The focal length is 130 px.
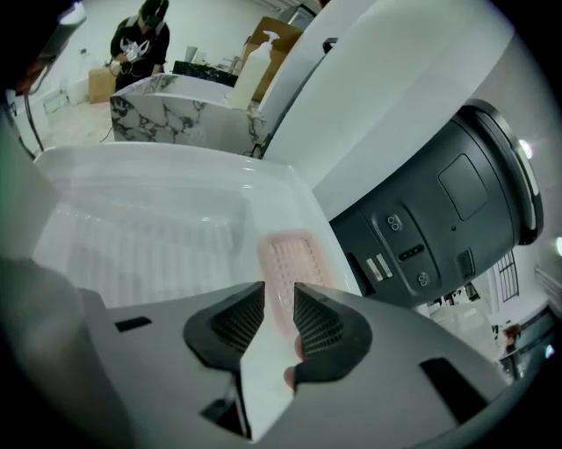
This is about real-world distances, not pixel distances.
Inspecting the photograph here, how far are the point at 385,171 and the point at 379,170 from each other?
0.038 metres

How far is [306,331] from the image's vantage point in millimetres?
85

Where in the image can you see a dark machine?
[440,201]

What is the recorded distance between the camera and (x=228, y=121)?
1.054ft

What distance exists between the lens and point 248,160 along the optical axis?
0.206m

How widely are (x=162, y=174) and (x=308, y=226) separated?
0.214 metres

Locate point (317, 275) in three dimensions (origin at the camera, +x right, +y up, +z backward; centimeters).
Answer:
(4.8, -7.3, -16.3)

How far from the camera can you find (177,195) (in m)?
0.140

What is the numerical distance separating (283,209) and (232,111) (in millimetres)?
339

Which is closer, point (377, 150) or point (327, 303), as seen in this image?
point (327, 303)

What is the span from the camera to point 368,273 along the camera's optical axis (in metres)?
0.436

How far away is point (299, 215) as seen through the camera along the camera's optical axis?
204 millimetres

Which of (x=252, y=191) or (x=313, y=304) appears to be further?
(x=252, y=191)

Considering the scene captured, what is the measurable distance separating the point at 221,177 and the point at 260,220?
83mm

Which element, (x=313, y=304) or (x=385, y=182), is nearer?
(x=313, y=304)

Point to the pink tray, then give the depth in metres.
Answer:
[288, 259], 0.165 metres

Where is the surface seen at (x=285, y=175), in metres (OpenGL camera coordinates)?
(0.009, 0.084, -0.240)

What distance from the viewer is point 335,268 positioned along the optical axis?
17.2 centimetres

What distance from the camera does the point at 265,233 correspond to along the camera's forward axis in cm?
17.4
